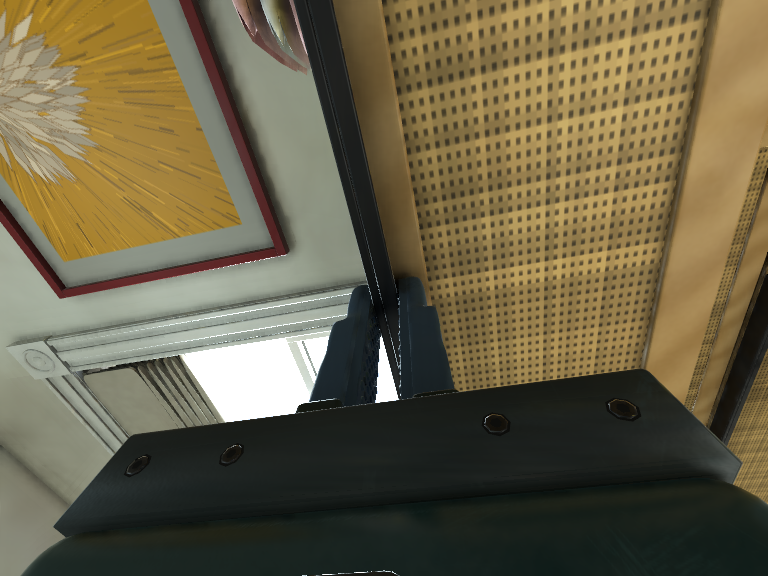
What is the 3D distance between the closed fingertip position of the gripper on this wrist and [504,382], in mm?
89

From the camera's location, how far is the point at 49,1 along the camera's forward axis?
62.2 cm

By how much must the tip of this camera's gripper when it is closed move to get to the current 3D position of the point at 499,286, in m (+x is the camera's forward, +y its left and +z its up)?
(0.003, -0.054, 0.006)

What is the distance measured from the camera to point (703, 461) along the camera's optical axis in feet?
0.143

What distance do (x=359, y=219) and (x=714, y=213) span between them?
5.85 inches

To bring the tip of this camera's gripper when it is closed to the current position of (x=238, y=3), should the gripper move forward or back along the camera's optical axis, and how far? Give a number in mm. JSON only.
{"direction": "forward", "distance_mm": 166}

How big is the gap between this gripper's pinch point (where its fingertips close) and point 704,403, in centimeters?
59.7

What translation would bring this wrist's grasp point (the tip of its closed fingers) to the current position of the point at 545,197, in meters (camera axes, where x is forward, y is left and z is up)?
(-0.017, -0.066, 0.044)

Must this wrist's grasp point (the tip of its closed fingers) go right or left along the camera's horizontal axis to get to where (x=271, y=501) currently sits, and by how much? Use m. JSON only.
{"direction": "left", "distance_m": 0.021}

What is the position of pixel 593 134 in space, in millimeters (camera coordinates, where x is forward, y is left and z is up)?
(124, -82, 60)

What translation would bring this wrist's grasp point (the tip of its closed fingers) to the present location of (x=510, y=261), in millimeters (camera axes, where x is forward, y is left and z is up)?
(-3, -57, 18)

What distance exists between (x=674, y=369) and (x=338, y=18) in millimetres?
228

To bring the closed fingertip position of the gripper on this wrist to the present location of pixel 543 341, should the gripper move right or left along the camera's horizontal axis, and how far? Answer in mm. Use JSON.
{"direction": "right", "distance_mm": 83}

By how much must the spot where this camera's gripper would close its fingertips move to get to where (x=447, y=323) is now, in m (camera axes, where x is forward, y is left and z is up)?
(0.014, -0.031, -0.013)

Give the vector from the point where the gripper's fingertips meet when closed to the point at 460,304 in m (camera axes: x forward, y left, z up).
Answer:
(0.008, -0.036, -0.003)

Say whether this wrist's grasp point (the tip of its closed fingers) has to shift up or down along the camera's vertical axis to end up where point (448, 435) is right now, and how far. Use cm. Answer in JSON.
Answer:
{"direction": "down", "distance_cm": 2.1}

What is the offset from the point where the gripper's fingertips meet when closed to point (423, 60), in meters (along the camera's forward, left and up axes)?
(-0.038, -0.012, 0.088)

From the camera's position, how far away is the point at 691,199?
0.427 ft

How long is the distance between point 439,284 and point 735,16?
13.5 cm

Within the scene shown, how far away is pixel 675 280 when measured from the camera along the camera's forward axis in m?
0.147
